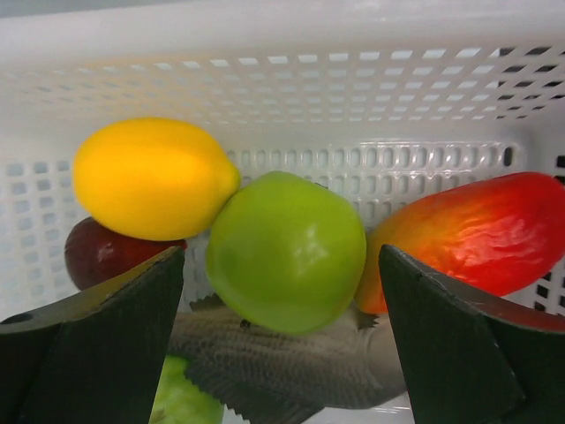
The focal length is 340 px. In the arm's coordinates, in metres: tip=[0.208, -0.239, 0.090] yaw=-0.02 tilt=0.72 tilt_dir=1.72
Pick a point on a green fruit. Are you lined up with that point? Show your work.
Green fruit: at (287, 247)
Going straight down, the gripper lands at: (278, 252)
Error right in the image ≈ 0.004 m
Error up in the image ≈ 0.002 m
Image right, in the arm's axes = (cos(yaw), sin(yaw)) = (cos(-0.02), sin(-0.02)) = (1.000, -0.020)
Image up, in the arm's axes = (-sin(yaw), cos(yaw)) = (0.020, 1.000)
Move = error right × image right + error up × image up = 0.004 × (1.000, -0.020) + 0.002 × (0.020, 1.000) = (0.004, 0.002) m
New position = tip + move = (0.208, -0.239) + (0.004, 0.002) = (0.212, -0.237) m
Length of the move = √(0.004² + 0.002²) = 0.004 m
Lined up (within 0.02 m)? 0.004 < 0.02, so yes
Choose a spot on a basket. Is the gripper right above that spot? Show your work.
Basket: at (353, 88)
Going straight down, the gripper lands at: (278, 252)
Error right in the image ≈ 0.031 m
Error up in the image ≈ 0.069 m
Image right, in the arm's axes = (cos(yaw), sin(yaw)) = (cos(-0.02), sin(-0.02)) = (1.000, -0.020)
Image up, in the arm's axes = (-sin(yaw), cos(yaw)) = (0.020, 1.000)
Move = error right × image right + error up × image up = 0.031 × (1.000, -0.020) + 0.069 × (0.020, 1.000) = (0.032, 0.068) m
New position = tip + move = (0.208, -0.239) + (0.032, 0.068) = (0.240, -0.171) m
Length of the move = √(0.032² + 0.068²) = 0.075 m
Lined up (within 0.02 m)? 0.075 ≥ 0.02, so no
